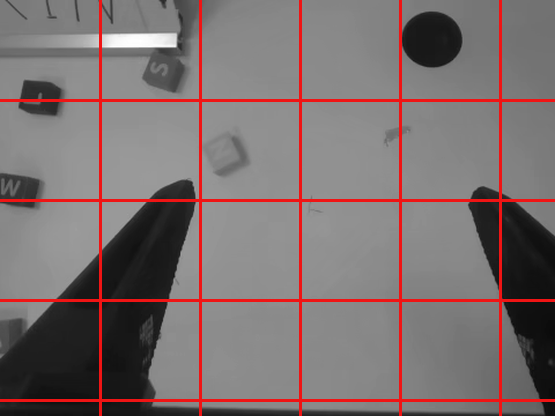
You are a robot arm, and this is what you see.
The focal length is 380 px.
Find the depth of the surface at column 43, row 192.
386mm or so.
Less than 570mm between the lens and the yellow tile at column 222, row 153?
yes
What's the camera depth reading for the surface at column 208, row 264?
About 358mm from the camera.
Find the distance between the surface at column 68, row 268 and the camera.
I'd say 373mm.
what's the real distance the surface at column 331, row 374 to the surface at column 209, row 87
roughly 298mm
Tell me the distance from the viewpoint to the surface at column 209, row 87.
About 380mm from the camera.
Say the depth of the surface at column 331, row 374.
The camera is 332mm from the surface at column 331, row 374.
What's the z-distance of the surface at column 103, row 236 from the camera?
I'd say 373mm.
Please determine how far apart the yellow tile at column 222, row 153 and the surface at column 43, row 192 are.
Just about 187mm.
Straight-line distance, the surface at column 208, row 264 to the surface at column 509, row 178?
roughly 293mm
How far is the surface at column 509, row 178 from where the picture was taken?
Close to 337mm.
